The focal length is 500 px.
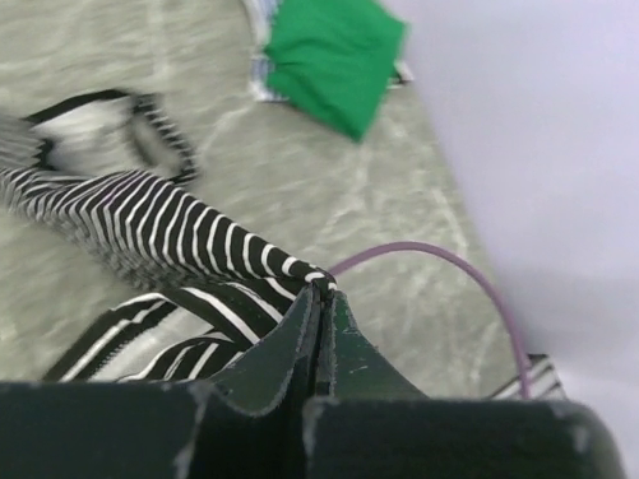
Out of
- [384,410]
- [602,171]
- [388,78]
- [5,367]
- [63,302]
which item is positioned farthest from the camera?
[388,78]

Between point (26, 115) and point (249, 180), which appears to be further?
point (249, 180)

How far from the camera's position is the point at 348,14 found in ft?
2.087

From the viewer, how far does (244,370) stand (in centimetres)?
8.7

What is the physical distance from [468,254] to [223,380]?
70.6 cm

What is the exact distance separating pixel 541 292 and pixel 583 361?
0.116 metres

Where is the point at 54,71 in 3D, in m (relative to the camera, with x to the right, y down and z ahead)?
(-0.279, -0.177, 0.537)

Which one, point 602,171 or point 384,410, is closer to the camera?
point 384,410

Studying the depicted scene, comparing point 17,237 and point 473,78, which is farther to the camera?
point 473,78

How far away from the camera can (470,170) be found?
29.77 inches

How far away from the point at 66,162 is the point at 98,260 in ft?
0.329

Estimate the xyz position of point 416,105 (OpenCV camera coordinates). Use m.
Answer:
(0.151, -0.208, 0.767)

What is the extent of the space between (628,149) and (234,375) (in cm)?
62.0

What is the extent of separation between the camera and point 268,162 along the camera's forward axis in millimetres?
627

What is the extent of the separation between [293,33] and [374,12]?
0.448 feet

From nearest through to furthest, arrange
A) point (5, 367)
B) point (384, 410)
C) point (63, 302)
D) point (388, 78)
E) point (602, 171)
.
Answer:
point (384, 410) → point (5, 367) → point (63, 302) → point (602, 171) → point (388, 78)

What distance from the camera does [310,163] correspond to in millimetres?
654

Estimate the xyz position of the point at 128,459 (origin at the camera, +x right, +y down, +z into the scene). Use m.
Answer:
(-0.012, 0.014, 0.032)

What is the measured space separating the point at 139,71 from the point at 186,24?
93 mm

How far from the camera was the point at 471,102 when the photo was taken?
718mm

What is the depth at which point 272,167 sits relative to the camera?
24.70 inches

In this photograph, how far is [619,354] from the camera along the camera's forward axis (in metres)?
0.657

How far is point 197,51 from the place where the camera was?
61.8 centimetres
